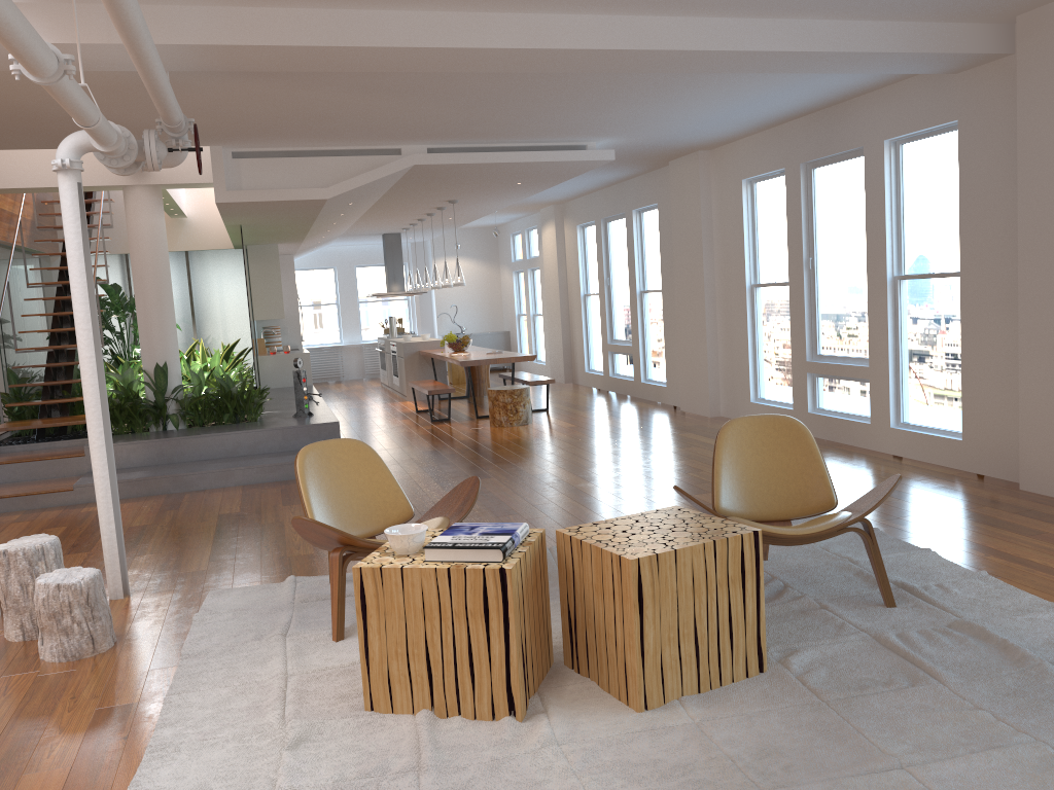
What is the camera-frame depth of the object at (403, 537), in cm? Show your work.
Edges: (384, 534), (425, 534)
True span parallel to the image plane ≈ 14.4 cm
Apparent span = 425 - 384 = 41 px
Focal length ≈ 910 px
Distance = focal length * true span / apparent span = 910 * 14.4 / 41 = 319.6 cm
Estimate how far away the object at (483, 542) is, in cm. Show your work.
Edges: (428, 542), (522, 541)
True span parallel to the image plane ≈ 32.3 cm
Apparent span = sqrt((522 - 428)^2 + (542 - 541)^2) = 94 px
Distance = focal length * true span / apparent span = 910 * 32.3 / 94 = 312.7 cm
